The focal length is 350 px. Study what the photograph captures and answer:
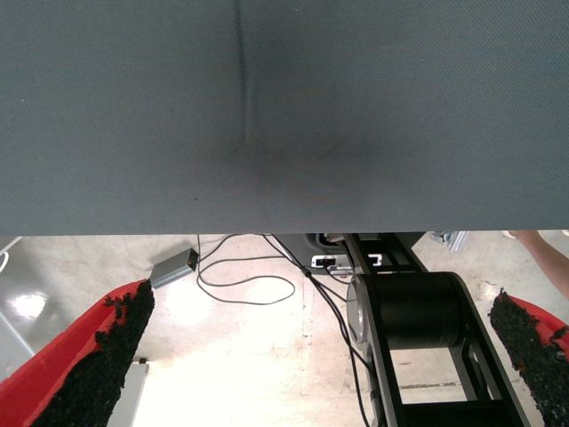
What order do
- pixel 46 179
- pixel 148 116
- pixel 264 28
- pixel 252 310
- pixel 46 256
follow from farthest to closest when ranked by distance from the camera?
pixel 252 310, pixel 46 256, pixel 46 179, pixel 148 116, pixel 264 28

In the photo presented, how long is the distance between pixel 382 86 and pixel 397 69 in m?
0.011

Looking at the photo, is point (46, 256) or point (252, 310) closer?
point (46, 256)

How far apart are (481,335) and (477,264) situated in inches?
50.49

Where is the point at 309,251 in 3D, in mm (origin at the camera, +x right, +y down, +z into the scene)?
(58, 100, 1040)

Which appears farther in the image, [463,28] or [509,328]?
[463,28]

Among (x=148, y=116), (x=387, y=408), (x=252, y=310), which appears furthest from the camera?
(x=252, y=310)

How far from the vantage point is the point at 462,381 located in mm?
529

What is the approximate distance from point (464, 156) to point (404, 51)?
78 millimetres

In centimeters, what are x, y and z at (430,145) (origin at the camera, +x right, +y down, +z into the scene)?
(8.4, -4.3, 20.6)

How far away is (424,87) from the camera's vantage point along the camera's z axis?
0.607 ft

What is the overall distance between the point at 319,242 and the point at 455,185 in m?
0.799

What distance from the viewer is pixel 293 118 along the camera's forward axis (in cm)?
19.2

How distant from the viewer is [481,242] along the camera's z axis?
1.537 meters

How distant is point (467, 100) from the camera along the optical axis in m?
0.191

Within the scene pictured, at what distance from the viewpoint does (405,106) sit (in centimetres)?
19.1

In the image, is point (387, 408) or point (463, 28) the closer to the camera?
point (463, 28)

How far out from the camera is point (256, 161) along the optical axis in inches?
8.17

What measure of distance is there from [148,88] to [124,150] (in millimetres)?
41

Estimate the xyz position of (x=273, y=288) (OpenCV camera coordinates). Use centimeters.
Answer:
(-8.2, 33.8, 166.6)

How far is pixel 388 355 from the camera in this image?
478mm

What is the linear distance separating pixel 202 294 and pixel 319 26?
1.636m

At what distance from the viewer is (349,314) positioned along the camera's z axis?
0.626 meters
